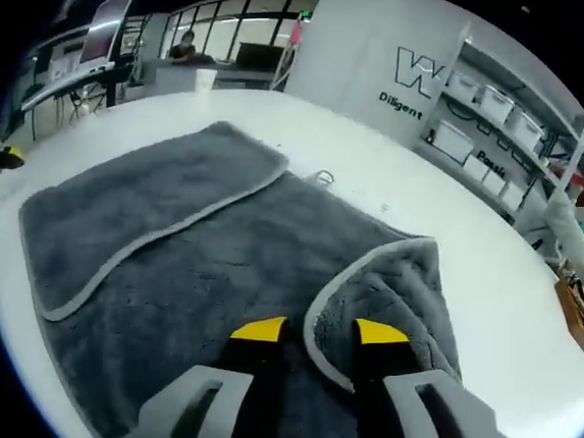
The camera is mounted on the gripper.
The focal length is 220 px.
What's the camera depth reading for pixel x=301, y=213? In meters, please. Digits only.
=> 0.218
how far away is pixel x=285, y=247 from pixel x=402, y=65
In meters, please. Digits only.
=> 2.582
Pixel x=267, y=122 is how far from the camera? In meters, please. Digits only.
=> 0.455
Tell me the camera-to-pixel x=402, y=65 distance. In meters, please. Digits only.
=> 1.695
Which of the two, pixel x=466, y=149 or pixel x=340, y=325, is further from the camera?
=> pixel x=466, y=149
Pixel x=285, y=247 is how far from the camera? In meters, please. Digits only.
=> 0.178
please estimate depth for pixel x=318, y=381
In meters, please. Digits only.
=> 0.100
